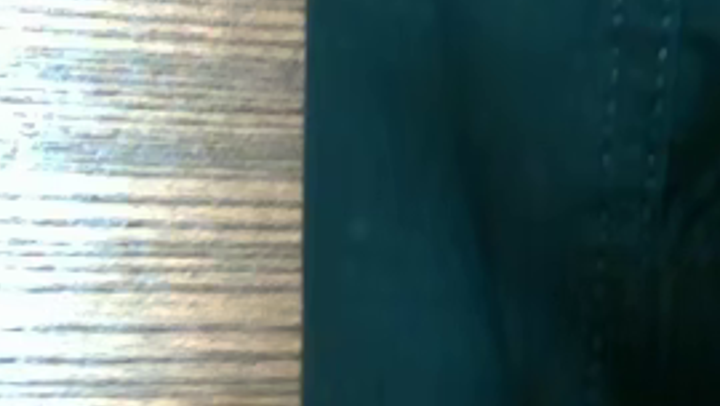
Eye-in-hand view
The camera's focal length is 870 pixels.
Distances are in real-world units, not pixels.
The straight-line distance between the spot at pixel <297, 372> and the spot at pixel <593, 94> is 0.050 meters.
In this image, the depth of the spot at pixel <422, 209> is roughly 0.105 meters.
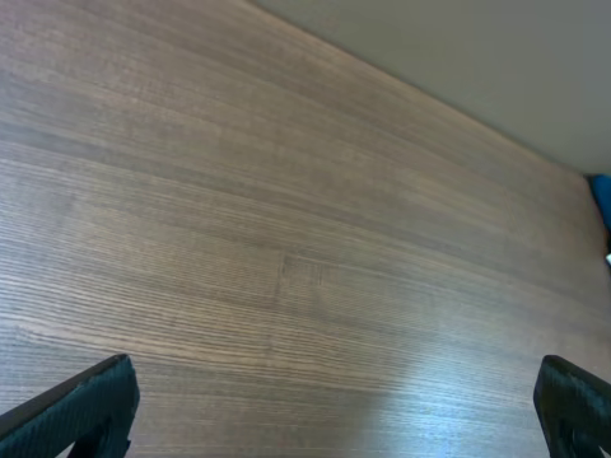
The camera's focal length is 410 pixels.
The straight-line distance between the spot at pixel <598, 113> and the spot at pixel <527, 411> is 0.411 meters.
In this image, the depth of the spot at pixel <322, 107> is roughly 0.449 meters.
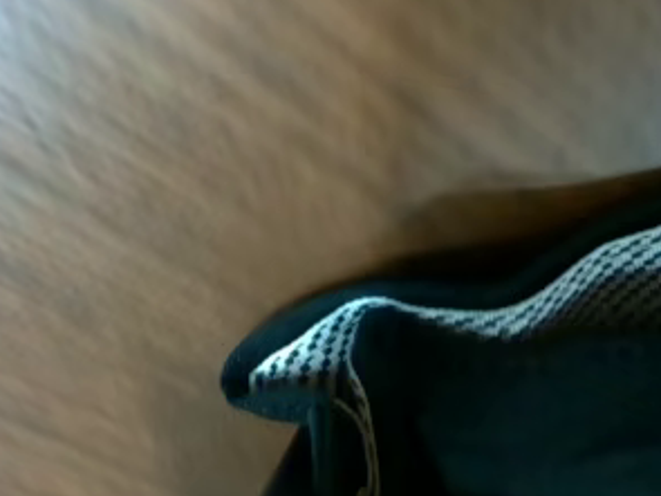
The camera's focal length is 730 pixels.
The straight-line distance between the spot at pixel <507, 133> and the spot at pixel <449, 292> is 0.021 meters.
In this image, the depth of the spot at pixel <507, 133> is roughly 0.074 meters.
